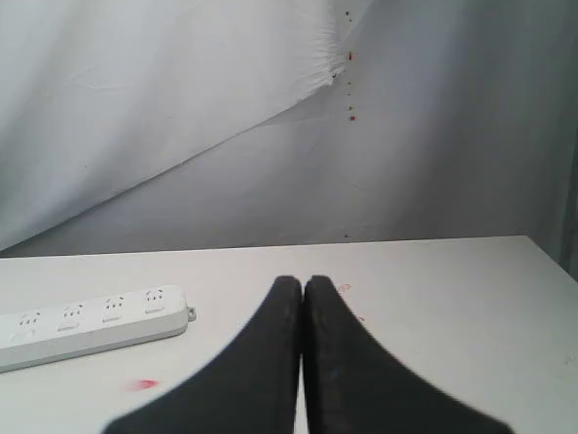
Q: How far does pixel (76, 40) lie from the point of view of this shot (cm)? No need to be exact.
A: ~84 cm.
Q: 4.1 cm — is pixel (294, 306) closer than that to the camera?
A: No.
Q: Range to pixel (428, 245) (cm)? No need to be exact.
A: ~69 cm.
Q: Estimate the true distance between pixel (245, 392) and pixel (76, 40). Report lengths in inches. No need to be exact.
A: ~36 in.
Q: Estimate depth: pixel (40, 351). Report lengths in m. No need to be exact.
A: ~0.47 m.
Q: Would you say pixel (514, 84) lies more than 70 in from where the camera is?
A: No.
